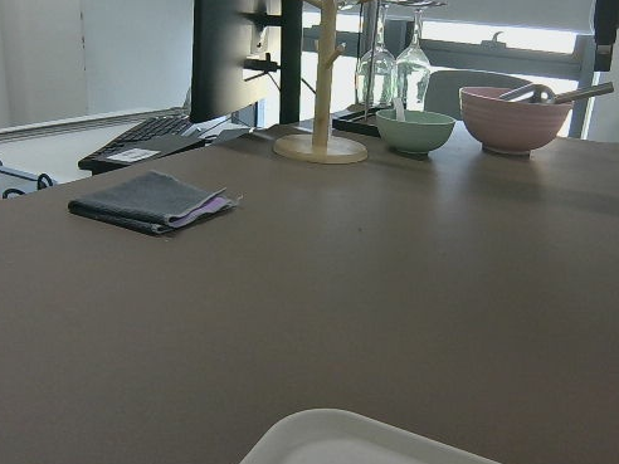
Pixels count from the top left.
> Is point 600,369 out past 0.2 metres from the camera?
Yes.
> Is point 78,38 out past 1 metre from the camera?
Yes.
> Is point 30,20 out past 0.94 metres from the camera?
Yes.
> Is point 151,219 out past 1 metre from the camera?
No.
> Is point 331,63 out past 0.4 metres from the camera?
Yes.
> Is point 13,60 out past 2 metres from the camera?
Yes.
